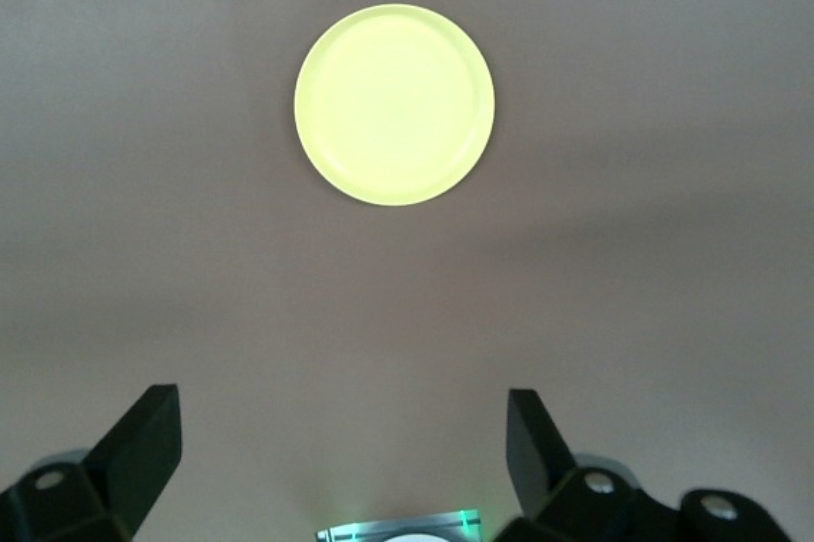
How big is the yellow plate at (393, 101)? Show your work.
Actual size ≈ 18.4 cm
Opposite edges: (394, 5), (394, 204)
Size in the image = 204 − 5 = 199 px
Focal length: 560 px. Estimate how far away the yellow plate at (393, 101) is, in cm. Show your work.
Distance from the camera = focal length × actual size / size in the image = 560 × 18.4 / 199 = 51.8 cm
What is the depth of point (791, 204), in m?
0.560
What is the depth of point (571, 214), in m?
0.558
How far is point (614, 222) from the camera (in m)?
0.561
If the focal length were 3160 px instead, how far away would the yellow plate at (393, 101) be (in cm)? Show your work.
Distance from the camera = focal length × actual size / size in the image = 3160 × 18.4 / 199 = 292.2 cm
